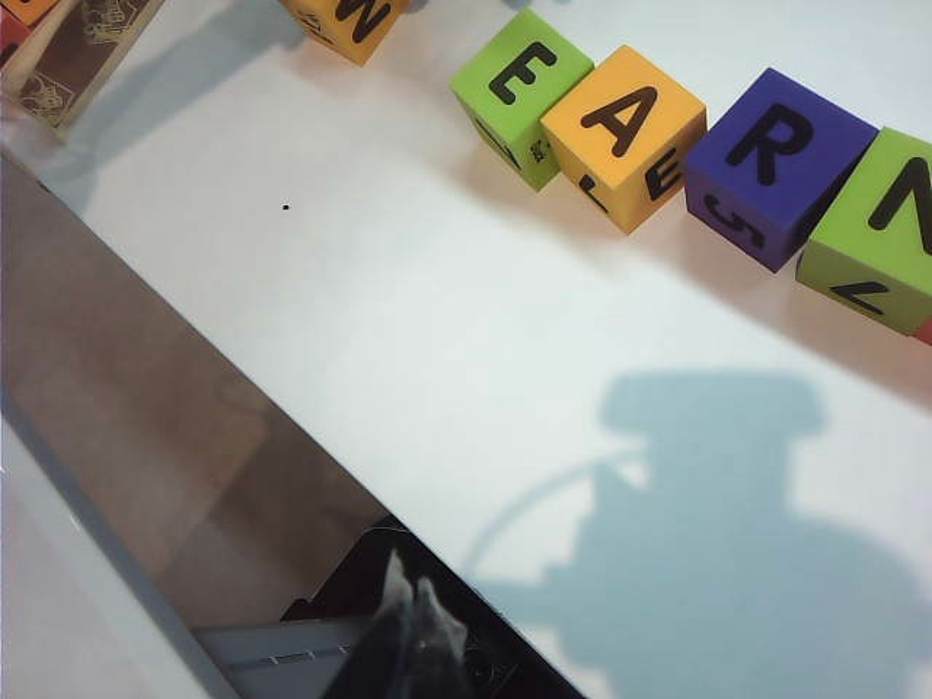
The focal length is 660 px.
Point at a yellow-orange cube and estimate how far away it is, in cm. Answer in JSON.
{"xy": [622, 130], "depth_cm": 28.2}
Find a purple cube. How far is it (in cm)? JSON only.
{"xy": [765, 174], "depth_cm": 25.7}
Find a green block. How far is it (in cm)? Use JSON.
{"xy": [529, 66], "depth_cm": 30.5}
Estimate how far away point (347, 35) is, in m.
0.38
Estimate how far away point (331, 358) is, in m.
0.36
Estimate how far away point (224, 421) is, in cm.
144.8
